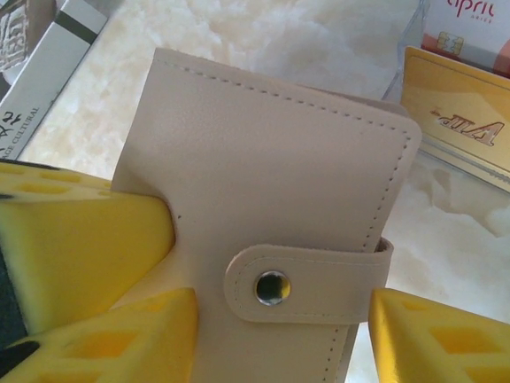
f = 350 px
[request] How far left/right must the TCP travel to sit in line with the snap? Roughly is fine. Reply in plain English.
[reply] 3 mm to the left, approximately.
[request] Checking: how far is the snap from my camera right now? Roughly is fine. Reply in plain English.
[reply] The snap sits about 90 mm away.
